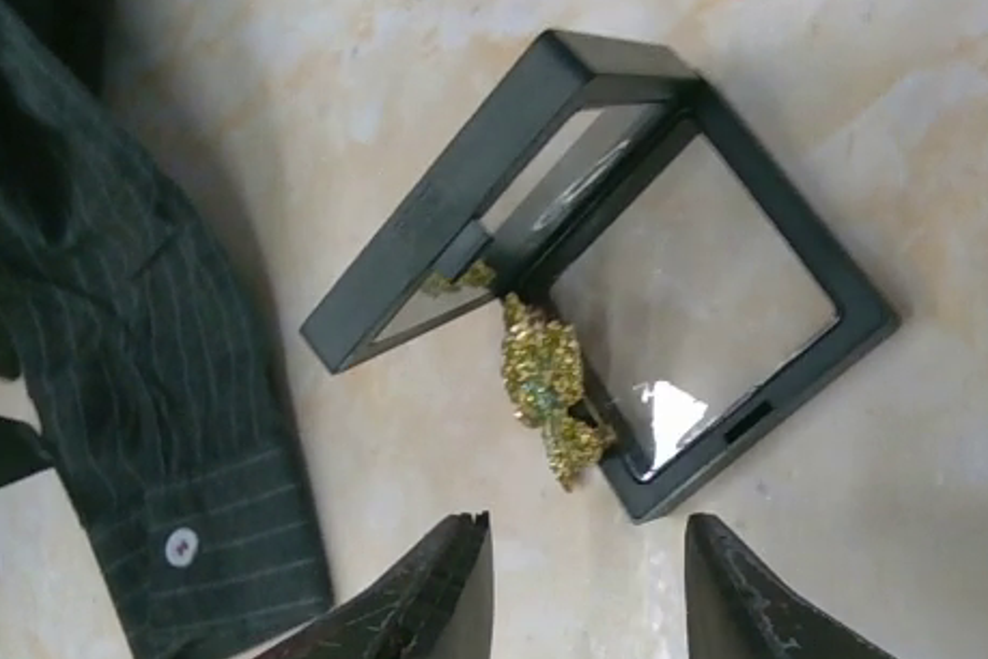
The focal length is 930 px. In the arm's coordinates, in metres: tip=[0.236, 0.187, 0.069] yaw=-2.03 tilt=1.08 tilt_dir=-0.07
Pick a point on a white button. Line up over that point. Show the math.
White button: at (179, 548)
Where the gripper would land: (747, 522)
Error right in the picture ≈ -0.190 m
Error up in the picture ≈ -0.013 m
Picture right, in the arm's axes = (cos(yaw), sin(yaw)) = (cos(-2.03), sin(-2.03)) = (-0.443, -0.896)
Picture up, in the arm's axes = (-sin(yaw), cos(yaw)) = (0.896, -0.443)
Move = error right · picture right + error up · picture up = -0.190 · (-0.443, -0.896) + (-0.013) · (0.896, -0.443) = (0.073, 0.176) m
Goal = tip + move = (0.236, 0.187) + (0.073, 0.176) = (0.309, 0.363) m
Distance to move = √(0.073² + 0.176²) = 0.191 m
Lined up before moving (within 0.02 m)? 0.191 ≥ 0.02, so no
